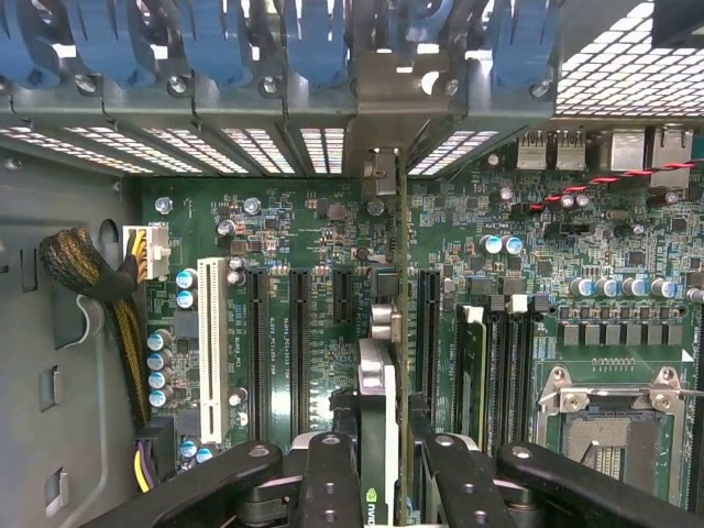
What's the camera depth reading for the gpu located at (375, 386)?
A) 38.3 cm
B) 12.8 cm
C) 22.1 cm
B) 12.8 cm
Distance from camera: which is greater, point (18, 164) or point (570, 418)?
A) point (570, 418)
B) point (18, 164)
A) point (570, 418)
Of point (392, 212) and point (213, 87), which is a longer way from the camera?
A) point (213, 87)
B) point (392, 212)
B) point (392, 212)
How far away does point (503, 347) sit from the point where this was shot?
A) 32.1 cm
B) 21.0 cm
B) 21.0 cm
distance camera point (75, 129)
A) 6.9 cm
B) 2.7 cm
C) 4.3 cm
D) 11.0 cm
D) 11.0 cm
